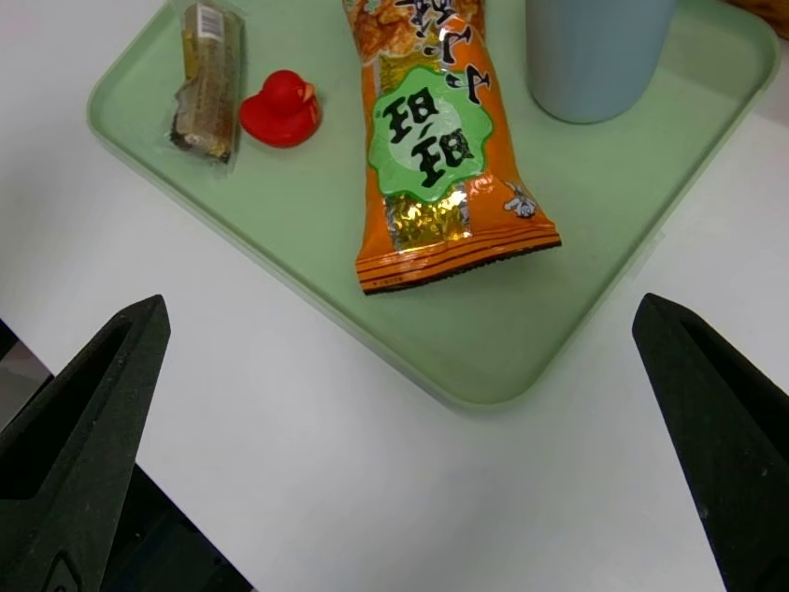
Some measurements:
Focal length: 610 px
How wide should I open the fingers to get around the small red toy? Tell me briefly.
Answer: About 2 inches.
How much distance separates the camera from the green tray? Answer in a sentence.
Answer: That's 13 inches.
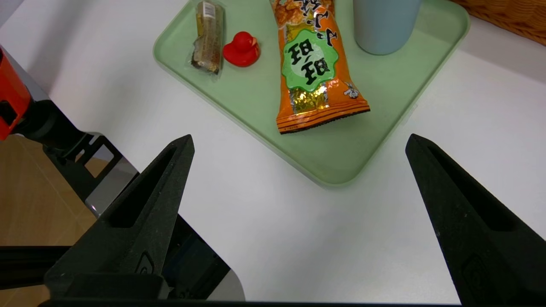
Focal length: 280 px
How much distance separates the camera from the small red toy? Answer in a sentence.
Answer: That's 15 inches.
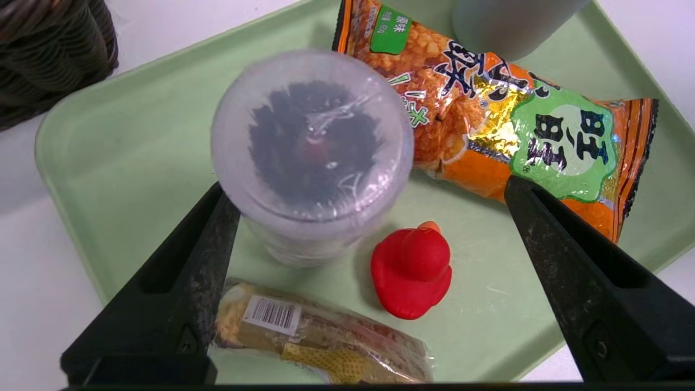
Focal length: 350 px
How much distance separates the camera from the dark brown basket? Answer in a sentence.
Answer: That's 6 inches.
